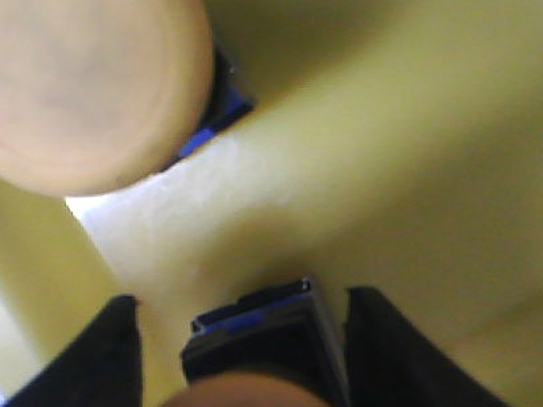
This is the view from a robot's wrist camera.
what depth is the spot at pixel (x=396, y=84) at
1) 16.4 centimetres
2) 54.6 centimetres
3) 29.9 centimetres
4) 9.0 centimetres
1)
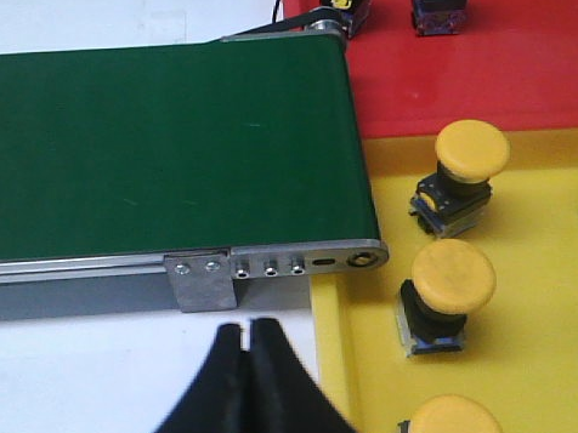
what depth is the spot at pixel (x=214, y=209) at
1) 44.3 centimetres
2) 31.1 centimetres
2)
